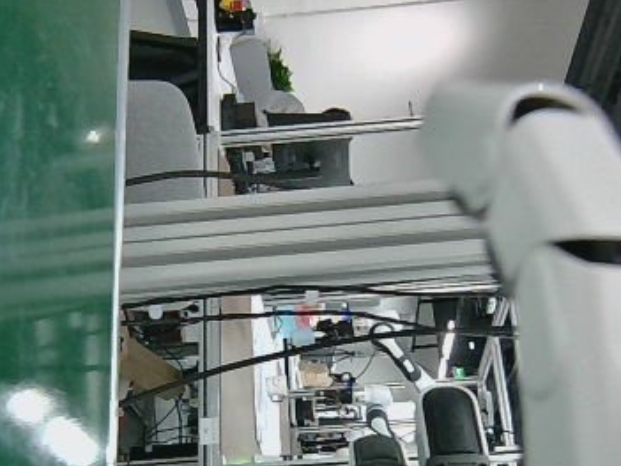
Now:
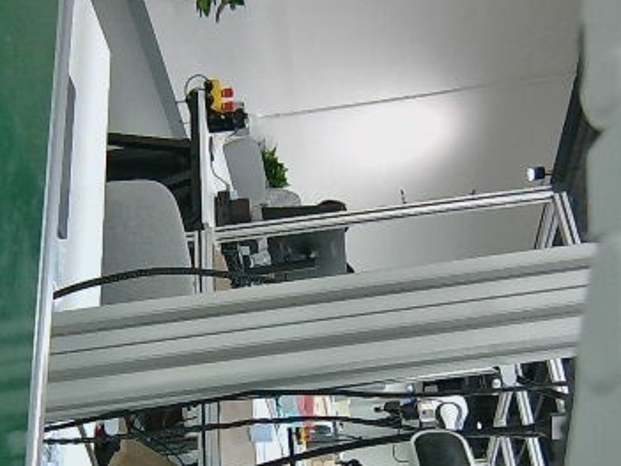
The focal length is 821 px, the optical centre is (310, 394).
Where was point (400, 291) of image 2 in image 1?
[407, 202]
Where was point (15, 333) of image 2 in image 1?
[89, 223]
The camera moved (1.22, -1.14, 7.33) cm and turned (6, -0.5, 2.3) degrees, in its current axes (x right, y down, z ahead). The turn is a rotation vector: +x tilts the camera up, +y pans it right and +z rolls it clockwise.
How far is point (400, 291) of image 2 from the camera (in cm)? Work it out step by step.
Match in image 1: (407, 202)
Lens distortion: small
Corrected for the turn = (407, 202) rotated by (-6, 0.5, -2.3) degrees = (406, 287)
Parallax in x = 406 - 400 = 6 px, too small to triangulate
Depth ≈ 48.3 cm
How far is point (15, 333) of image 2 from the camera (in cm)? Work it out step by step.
Match in image 1: (89, 223)
Lens distortion: small
Corrected for the turn = (89, 223) rotated by (-6, 0.5, -2.3) degrees = (95, 320)
Parallax in x = 95 - 15 = 80 px
Pixels from centre = 95 - 310 = -215 px
Depth = (focal length * move right - pixels from centre * move ahead) / parallax = (821 * 1.22 - (-215) * 7.33) / 80 = (1001.62 - (-1575.95)) / 80 = 2577.57 / 80 = 32.2 cm
